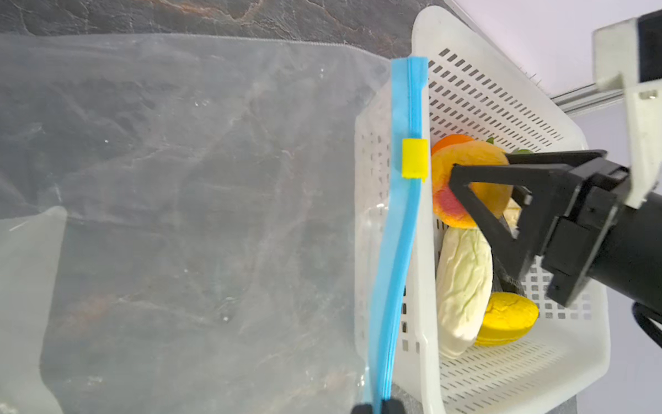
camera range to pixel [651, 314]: 7.5 inches
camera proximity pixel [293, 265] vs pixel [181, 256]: pixel [181, 256]
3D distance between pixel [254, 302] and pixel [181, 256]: 2.1 inches
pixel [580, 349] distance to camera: 15.2 inches
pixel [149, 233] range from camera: 8.7 inches
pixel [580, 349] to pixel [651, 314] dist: 9.4 inches
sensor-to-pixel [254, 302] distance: 9.9 inches
